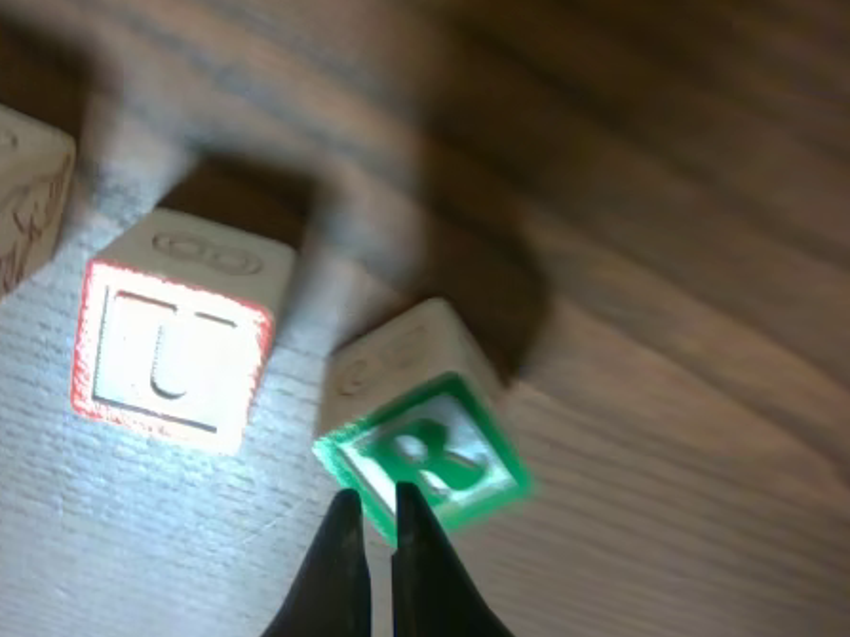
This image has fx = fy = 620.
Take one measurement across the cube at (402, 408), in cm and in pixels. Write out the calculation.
Actual size: about 4.1 cm
Opposite edges: (362, 339), (468, 522)
Size in pixels = sqrt((468 - 362)^2 + (522 - 339)^2) = 211 px
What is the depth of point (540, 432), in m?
0.140
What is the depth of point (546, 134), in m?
0.113
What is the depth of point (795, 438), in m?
0.139
